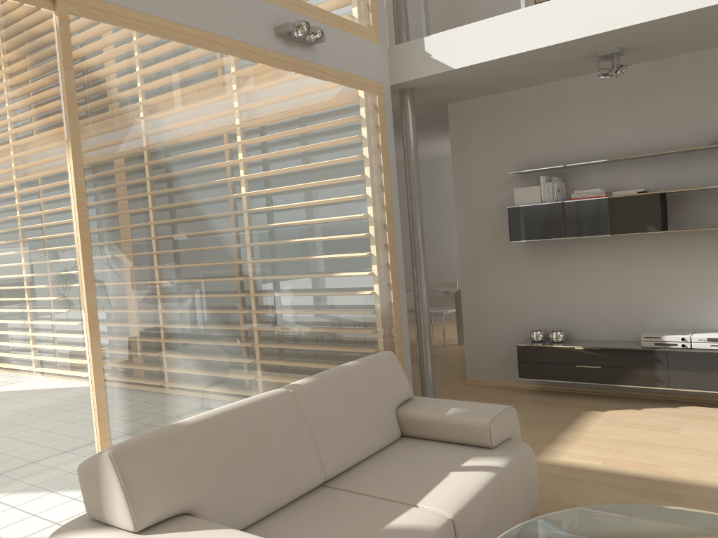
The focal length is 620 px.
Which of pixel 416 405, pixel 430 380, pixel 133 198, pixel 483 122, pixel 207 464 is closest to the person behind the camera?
pixel 207 464

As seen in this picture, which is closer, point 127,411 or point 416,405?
point 127,411

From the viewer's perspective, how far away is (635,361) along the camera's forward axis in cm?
487

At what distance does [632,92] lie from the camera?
500 cm

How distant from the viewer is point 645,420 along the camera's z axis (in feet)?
14.9

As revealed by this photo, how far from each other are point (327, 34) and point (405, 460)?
117 inches

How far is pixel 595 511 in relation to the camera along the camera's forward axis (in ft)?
7.78

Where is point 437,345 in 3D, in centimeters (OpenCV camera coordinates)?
(104, 101, 829)

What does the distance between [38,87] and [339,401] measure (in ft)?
6.36

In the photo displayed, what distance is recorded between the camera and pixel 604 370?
197 inches

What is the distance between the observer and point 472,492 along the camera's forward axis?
2.53 m

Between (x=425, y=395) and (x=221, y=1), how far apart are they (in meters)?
3.41

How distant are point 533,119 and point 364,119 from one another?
1.70m

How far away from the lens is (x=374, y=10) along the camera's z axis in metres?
4.87

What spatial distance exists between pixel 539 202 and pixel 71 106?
372 cm

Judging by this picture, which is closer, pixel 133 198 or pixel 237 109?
pixel 133 198

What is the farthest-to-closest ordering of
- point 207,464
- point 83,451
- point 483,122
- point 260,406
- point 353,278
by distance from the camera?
point 483,122 > point 353,278 > point 83,451 > point 260,406 > point 207,464

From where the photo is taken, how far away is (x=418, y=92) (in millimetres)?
5363

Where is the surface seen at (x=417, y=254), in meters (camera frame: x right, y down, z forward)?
(0.49, -0.12, 5.23)

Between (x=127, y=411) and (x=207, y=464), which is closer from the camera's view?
(x=207, y=464)

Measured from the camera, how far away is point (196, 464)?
2.23m

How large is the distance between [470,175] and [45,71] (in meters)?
3.96

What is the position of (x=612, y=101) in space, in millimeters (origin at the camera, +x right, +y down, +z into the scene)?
(2075, -1369, 5089)
